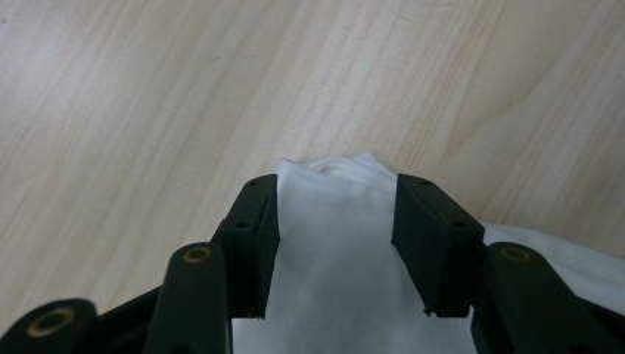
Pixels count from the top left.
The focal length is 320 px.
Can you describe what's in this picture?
A black two-fingered gripper is positioned around a piece of white fabric lying on a pale surface with a wood-grain pattern.

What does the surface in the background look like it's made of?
Light wood or wood-look laminate

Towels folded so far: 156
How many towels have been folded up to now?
156 towels

I want to know how far point <98, 95> is from the camera. Round it.
6 in

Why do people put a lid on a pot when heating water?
A lid traps heat and steam, so the water boils sooner.

camera to point <563, 39> distance pls
Round it.
5 in

Which lies at the greater depth: point <115, 28> or the cloth at <332, 280>?
point <115, 28>

